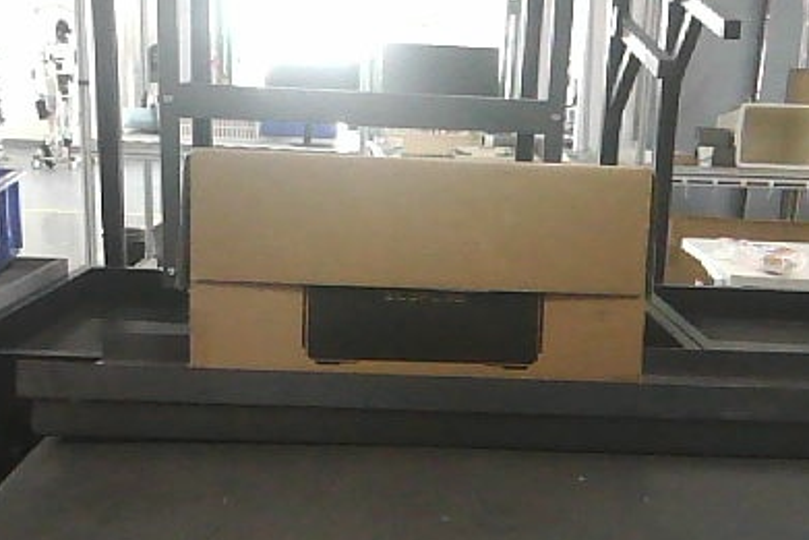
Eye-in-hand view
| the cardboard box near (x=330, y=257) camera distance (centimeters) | 99.3 |
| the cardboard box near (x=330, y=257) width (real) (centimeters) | 20.8 |
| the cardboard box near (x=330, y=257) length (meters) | 0.446 |
